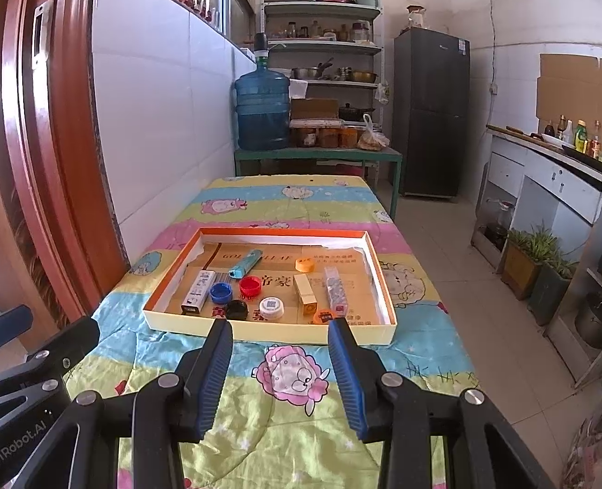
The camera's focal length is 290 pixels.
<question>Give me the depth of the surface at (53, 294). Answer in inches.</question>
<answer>About 15.5 inches.</answer>
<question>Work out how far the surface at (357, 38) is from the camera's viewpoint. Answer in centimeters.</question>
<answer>It's about 200.5 centimeters away.</answer>
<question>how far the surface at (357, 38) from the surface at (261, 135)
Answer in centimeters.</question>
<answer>That's roughly 165.7 centimeters.</answer>
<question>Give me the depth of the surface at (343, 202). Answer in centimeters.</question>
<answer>Looks like 68.7 centimeters.</answer>
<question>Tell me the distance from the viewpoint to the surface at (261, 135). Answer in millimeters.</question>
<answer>Looks like 1280 millimeters.</answer>
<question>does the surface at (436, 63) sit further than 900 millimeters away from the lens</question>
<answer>yes</answer>
